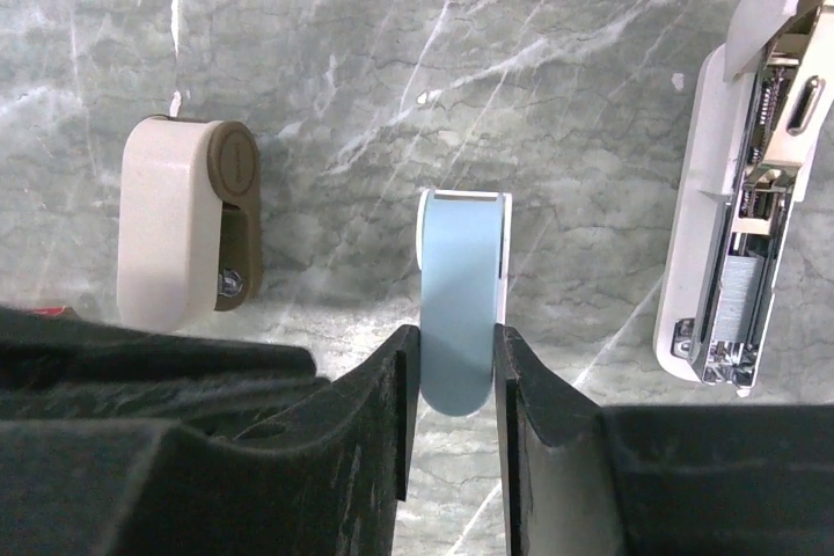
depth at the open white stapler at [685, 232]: 16 centimeters
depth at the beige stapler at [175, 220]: 14 centimeters
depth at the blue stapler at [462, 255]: 14 centimeters
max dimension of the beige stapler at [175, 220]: 6 centimeters
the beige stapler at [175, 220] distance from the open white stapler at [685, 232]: 15 centimeters
